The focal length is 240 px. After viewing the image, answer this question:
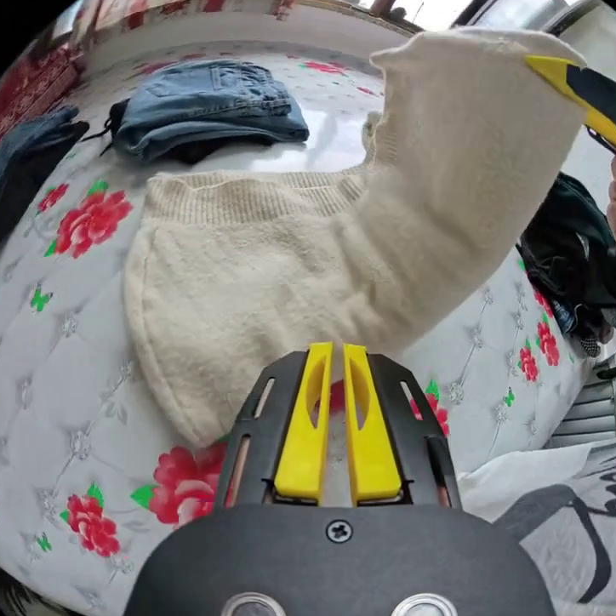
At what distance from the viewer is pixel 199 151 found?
366 millimetres

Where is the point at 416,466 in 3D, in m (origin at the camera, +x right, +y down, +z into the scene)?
(0.031, 0.047, 0.056)

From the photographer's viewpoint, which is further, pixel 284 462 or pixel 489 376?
pixel 489 376

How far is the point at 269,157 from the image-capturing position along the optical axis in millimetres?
416

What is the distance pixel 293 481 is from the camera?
57mm

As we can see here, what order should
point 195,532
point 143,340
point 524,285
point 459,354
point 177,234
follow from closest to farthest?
point 195,532
point 143,340
point 177,234
point 459,354
point 524,285

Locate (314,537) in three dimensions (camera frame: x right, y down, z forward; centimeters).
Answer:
(-0.1, 5.1, 3.8)

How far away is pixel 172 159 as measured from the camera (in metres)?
0.370

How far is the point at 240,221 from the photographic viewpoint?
0.959 ft

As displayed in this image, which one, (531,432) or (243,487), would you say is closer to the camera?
(243,487)

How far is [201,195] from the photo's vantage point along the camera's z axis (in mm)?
284

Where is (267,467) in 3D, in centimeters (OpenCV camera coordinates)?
(-1.4, 4.7, 6.1)

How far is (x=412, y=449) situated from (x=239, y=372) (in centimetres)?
17.2

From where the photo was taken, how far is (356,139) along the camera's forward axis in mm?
528

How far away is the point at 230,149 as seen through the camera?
0.408m

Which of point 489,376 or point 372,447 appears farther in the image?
point 489,376

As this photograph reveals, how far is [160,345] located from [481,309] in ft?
1.649

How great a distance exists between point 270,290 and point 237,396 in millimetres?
115

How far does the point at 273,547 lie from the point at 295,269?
25.9cm

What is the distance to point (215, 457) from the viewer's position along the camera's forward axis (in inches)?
8.09

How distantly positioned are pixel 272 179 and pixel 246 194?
0.186ft

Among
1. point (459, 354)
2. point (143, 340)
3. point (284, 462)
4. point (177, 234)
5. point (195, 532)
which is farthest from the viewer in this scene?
point (459, 354)

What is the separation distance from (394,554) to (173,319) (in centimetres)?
24.0
